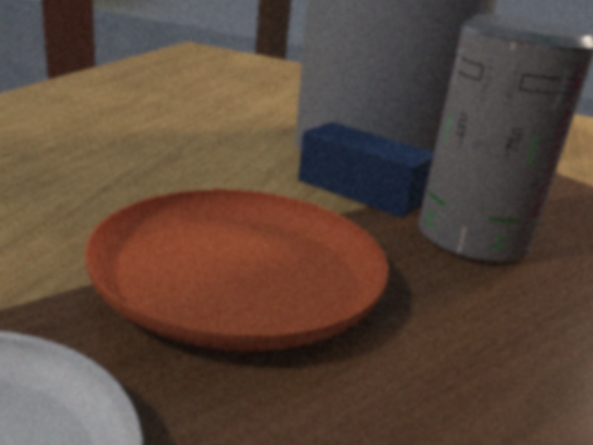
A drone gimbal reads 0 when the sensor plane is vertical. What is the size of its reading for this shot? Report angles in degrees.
25°.
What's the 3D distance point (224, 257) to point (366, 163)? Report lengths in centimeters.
12.6 centimeters.
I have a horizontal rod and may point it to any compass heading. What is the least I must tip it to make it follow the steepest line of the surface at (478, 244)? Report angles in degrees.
90°.
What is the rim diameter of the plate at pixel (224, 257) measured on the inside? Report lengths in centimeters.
13.7 centimeters.
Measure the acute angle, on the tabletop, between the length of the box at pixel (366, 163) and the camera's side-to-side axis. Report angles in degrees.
35°.
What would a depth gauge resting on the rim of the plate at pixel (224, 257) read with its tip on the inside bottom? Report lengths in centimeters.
1.4 centimeters.
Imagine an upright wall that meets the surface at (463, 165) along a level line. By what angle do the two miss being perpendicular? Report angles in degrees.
90°.
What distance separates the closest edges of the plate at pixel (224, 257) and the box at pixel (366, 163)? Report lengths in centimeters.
6.0 centimeters.
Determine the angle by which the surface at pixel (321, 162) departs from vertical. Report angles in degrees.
0°.
